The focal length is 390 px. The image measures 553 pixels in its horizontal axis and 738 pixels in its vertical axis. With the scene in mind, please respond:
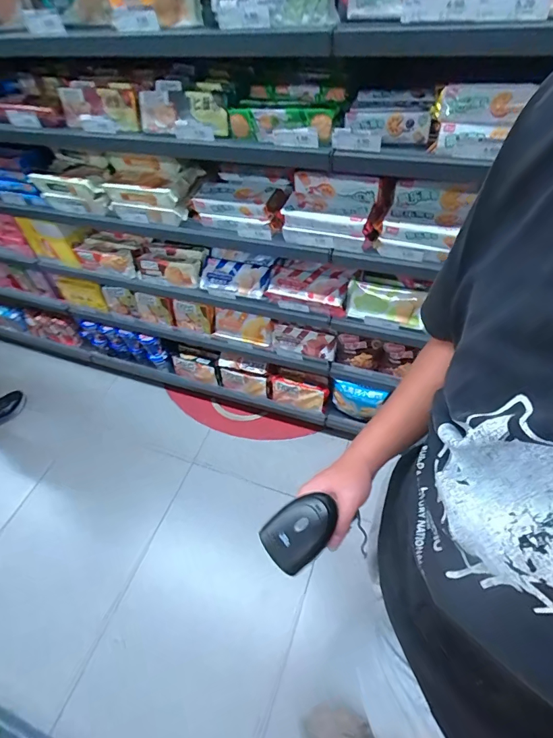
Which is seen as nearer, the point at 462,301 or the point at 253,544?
the point at 462,301

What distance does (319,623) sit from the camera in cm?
132.7

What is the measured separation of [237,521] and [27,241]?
1289mm

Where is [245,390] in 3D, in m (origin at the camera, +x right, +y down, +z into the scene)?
(-0.132, 0.093, 1.665)

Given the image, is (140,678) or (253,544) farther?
(253,544)

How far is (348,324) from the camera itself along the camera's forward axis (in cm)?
122.9

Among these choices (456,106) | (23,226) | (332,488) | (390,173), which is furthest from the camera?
(23,226)

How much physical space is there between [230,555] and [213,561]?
64 millimetres

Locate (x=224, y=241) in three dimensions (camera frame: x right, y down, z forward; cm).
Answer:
(-15.1, -37.0, 114.1)

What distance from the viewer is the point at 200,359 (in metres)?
1.669

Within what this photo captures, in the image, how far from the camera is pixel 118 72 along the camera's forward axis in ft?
3.174

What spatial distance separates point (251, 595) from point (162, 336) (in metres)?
1.033

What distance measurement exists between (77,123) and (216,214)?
0.409m

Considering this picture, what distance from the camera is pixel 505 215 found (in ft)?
0.944

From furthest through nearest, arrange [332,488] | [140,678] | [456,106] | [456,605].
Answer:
[140,678], [456,106], [332,488], [456,605]

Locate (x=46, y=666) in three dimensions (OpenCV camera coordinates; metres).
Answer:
(-0.873, 1.128, 1.494)

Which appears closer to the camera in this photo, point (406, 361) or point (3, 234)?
point (406, 361)

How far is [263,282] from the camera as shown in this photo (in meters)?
1.266

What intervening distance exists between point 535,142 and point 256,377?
1367 millimetres

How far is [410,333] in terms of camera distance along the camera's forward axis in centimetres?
114.7

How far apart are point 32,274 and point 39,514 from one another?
1.036 m

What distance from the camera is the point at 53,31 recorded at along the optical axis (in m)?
0.854

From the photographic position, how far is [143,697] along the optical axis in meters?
1.151
